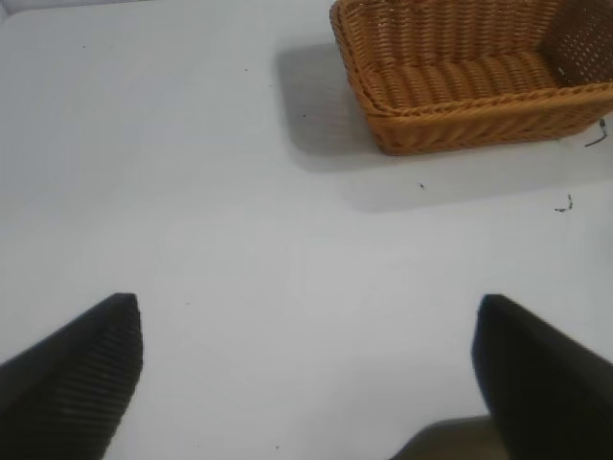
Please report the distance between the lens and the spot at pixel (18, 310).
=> Its depth is about 36.6 cm.
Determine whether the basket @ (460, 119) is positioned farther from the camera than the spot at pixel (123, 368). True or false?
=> true
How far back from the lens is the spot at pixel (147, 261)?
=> 38.9 cm.
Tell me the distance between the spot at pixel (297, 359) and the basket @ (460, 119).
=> I'd say 21.5 cm.
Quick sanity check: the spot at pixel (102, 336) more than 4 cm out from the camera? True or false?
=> true
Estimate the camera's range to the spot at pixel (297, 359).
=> I'd say 33.8 cm.
